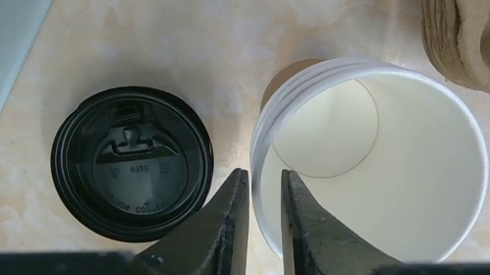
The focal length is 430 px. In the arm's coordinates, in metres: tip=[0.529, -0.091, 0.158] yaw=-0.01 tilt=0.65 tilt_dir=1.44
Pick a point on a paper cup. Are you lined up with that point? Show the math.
Paper cup: at (365, 126)
Going straight down, the gripper lands at: (246, 111)
Error right in the image ≈ 0.060 m
Error up in the image ≈ 0.003 m
Image right, in the arm's axes = (cos(yaw), sin(yaw)) = (cos(-0.01), sin(-0.01)) = (1.000, -0.010)
Image up, in the arm's axes = (-sin(yaw), cos(yaw)) = (0.010, 1.000)
Move = error right × image right + error up × image up = 0.060 × (1.000, -0.010) + 0.003 × (0.010, 1.000) = (0.060, 0.002) m
Target = tip + move = (0.529, -0.091) + (0.060, 0.002) = (0.589, -0.089) m
Distance to move = √(0.060² + 0.002²) = 0.060 m
Lined up (within 0.02 m)? 0.060 ≥ 0.02, so no
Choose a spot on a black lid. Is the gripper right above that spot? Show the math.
Black lid: at (131, 148)
Going straight down, the gripper lands at: (246, 111)
Error right in the image ≈ -0.070 m
Error up in the image ≈ -0.018 m
Image right, in the arm's axes = (cos(yaw), sin(yaw)) = (cos(-0.01), sin(-0.01)) = (1.000, -0.010)
Image up, in the arm's axes = (-sin(yaw), cos(yaw)) = (0.010, 1.000)
Move = error right × image right + error up × image up = -0.070 × (1.000, -0.010) + (-0.018) × (0.010, 1.000) = (-0.070, -0.017) m
Target = tip + move = (0.529, -0.091) + (-0.070, -0.017) = (0.459, -0.108) m
Distance to move = √((-0.070)² + (-0.017)²) = 0.072 m
Lined up (within 0.02 m)? 0.072 ≥ 0.02, so no
